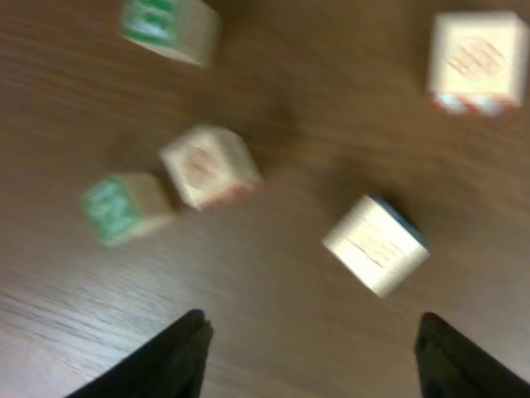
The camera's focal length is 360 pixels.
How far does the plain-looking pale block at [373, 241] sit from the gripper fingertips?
About 7.2 cm.
